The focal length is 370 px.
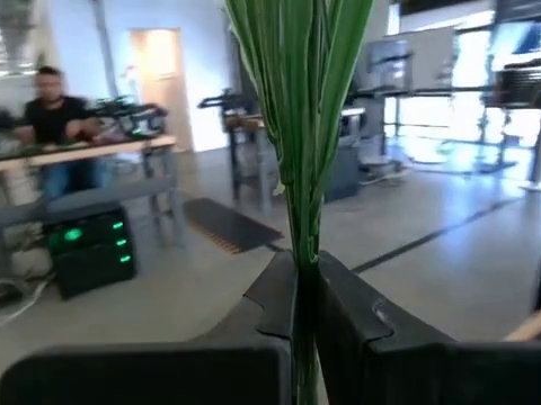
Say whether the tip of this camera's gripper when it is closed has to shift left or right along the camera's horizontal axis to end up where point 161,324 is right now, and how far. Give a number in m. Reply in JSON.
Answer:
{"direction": "left", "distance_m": 0.608}

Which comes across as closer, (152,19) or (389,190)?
(389,190)

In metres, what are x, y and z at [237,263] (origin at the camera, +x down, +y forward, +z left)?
(0.439, 2.607, 0.238)

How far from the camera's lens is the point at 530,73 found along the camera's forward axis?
3436 millimetres

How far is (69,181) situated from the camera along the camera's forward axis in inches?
100.99

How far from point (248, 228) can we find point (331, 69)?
3.159 m

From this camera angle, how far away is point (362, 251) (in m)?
2.645

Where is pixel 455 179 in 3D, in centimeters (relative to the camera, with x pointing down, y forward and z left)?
(-26.2, 413.6, -211.0)

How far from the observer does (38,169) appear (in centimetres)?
235.1

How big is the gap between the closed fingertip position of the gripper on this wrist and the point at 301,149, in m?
0.037

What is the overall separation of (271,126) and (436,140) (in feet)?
17.008

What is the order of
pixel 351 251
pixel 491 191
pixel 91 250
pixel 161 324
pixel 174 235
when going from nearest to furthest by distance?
pixel 161 324 → pixel 91 250 → pixel 351 251 → pixel 174 235 → pixel 491 191

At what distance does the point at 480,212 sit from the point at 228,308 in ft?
7.913

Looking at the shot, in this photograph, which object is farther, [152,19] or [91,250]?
[152,19]

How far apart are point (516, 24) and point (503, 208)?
6.549ft

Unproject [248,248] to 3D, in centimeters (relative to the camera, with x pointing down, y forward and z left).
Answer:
(35.6, 284.4, 17.2)

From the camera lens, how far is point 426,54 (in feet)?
13.786

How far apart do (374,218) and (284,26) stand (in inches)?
128.94

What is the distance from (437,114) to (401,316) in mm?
5176

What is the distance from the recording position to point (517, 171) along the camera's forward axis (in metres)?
4.152

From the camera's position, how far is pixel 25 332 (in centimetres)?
200.6

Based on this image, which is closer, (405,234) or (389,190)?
(405,234)

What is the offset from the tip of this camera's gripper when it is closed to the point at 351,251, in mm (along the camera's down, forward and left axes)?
(338, 2549, -576)

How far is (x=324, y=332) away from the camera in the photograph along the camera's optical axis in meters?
0.083

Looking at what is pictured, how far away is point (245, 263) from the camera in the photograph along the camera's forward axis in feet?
8.520

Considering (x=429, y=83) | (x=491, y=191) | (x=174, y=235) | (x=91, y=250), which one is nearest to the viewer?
(x=91, y=250)

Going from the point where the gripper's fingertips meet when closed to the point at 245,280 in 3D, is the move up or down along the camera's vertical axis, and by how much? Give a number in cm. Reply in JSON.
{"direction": "down", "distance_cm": 49.3}
